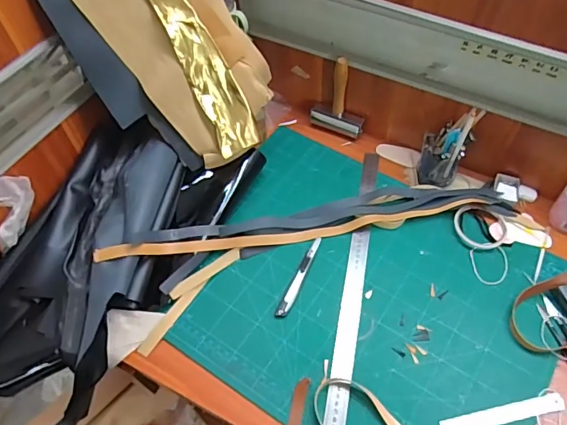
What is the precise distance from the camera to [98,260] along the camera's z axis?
67.3cm

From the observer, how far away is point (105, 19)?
690 millimetres

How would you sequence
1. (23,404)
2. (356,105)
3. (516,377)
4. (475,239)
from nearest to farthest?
(516,377) → (475,239) → (356,105) → (23,404)

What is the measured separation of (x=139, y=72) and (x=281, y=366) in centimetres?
48.7

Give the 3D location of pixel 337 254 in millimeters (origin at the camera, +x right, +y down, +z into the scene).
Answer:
(87, 68, 753)

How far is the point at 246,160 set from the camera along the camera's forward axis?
2.723 ft

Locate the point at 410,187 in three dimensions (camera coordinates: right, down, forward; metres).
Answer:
(0.224, -0.044, 0.812)

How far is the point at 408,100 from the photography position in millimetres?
804

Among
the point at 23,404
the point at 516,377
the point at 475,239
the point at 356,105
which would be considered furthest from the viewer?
the point at 23,404

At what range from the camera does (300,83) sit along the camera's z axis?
2.952ft

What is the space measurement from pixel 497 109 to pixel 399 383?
451 mm

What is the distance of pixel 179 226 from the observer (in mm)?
771

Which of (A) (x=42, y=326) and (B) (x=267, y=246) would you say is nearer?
(A) (x=42, y=326)

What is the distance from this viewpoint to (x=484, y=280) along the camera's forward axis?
715 millimetres

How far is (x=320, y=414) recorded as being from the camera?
2.023 feet

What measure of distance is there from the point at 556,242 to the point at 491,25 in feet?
1.182

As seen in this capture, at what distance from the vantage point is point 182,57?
2.384 ft

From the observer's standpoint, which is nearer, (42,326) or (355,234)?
(42,326)

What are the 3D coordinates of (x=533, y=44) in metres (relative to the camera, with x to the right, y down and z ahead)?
(0.348, -0.234, 0.633)

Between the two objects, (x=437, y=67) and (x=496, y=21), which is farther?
(x=437, y=67)

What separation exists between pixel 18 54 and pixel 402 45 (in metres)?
0.577

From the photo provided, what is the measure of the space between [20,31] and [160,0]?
0.193 meters

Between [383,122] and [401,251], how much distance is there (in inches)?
10.30
